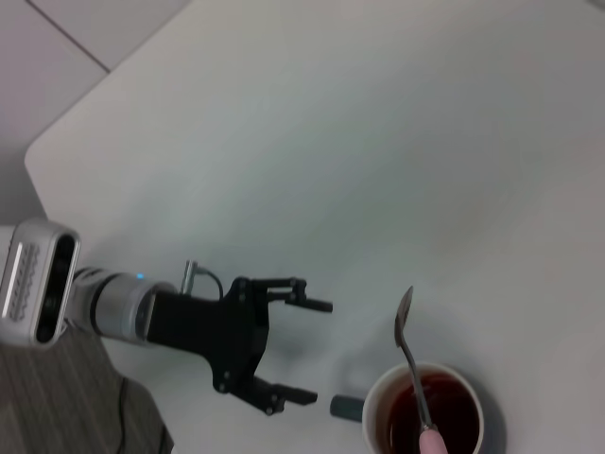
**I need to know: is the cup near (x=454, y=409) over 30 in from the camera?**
no

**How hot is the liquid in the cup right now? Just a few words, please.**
Can't tell from the photo.

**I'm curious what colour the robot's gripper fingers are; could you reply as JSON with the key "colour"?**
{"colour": "black"}

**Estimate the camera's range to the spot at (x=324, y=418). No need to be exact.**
19 in

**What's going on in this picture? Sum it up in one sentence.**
A robot arm with an open black gripper is over a pale tabletop, near a cup of dark liquid and a spoon.

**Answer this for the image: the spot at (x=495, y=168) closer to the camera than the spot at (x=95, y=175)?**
yes

